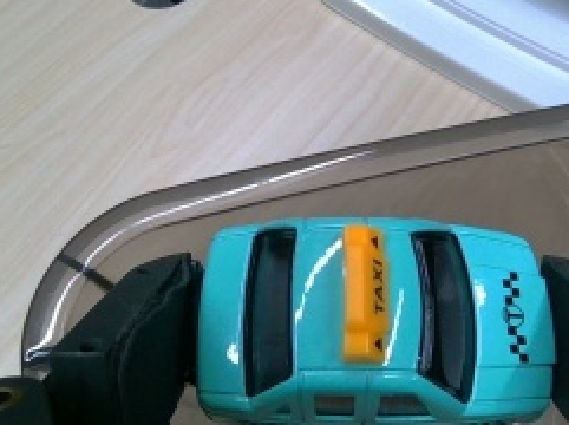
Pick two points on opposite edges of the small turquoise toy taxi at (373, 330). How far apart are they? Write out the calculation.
True size: about 6.1 cm
Opposite edges: (199, 330), (551, 330)
Size in pixels = 551 - 199 = 352 px
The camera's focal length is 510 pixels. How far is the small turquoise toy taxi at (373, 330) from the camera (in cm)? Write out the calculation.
Distance = focal length * true size / size in pixels = 510 * 6.1 / 352 = 8.8 cm
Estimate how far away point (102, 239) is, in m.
0.123
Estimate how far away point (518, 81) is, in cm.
28.0
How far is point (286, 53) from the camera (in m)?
0.299
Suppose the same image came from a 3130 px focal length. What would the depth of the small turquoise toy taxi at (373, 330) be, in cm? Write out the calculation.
Distance = focal length * true size / size in pixels = 3130 * 6.1 / 352 = 54.2 cm
